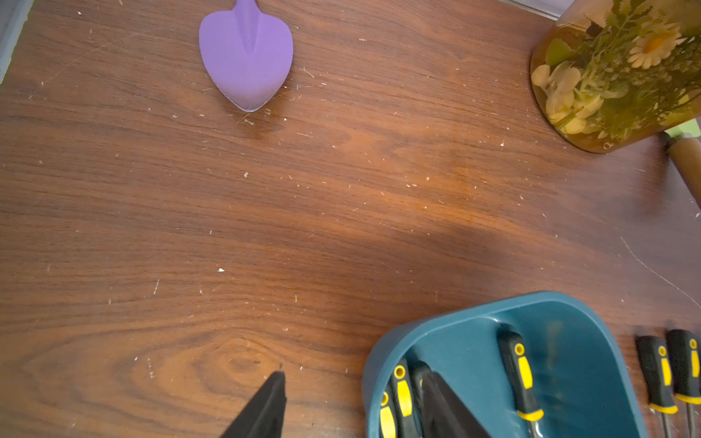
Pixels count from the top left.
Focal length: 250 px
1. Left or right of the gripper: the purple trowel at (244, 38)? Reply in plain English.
The purple trowel at (244, 38) is positioned to the gripper's left.
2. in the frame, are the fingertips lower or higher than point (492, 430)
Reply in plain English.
The fingertips are higher in the frame.
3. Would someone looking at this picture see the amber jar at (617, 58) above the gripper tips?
Yes.
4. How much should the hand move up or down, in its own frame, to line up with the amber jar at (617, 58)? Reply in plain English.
The up/down move of the end effector in its own frame that lines it up with the amber jar at (617, 58) is 0.120 m up.
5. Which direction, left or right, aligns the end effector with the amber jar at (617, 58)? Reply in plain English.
The amber jar at (617, 58) is positioned to the gripper's right.
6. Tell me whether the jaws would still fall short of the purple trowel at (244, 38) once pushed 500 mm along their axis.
No.
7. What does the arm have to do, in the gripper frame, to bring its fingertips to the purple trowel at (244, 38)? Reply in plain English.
The hand-frame displacement from the fingertips to the purple trowel at (244, 38) is 0.088 m left, 0.134 m up and 0.191 m forward.
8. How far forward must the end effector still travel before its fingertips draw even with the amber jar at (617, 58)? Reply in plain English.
Ignoring sideways offset, the amber jar at (617, 58) is ahead of the fingertips along the tool axis by 0.185 m.
